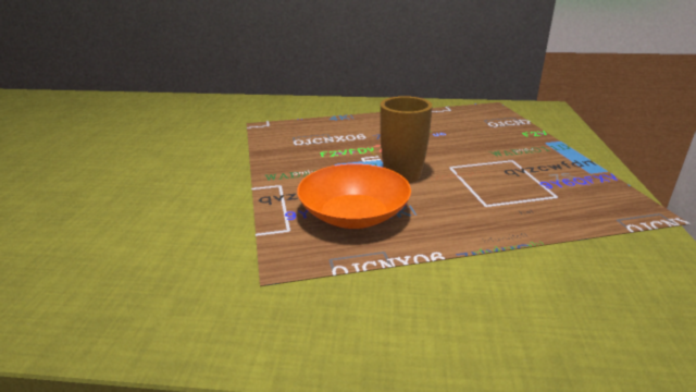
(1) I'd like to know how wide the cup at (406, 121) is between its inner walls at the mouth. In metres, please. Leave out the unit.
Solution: 0.049
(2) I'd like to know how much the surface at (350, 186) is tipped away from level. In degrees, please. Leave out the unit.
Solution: 40
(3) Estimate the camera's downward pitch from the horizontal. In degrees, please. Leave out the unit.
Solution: 29
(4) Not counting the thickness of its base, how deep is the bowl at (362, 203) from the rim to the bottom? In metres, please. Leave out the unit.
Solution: 0.026
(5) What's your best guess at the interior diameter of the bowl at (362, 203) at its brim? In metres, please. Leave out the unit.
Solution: 0.112
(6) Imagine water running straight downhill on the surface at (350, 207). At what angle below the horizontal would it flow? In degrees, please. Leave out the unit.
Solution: 0
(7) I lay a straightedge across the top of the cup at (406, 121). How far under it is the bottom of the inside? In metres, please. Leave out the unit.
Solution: 0.080
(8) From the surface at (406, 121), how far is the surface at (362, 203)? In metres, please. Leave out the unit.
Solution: 0.099
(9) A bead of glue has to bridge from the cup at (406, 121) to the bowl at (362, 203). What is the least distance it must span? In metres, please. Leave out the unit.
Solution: 0.020
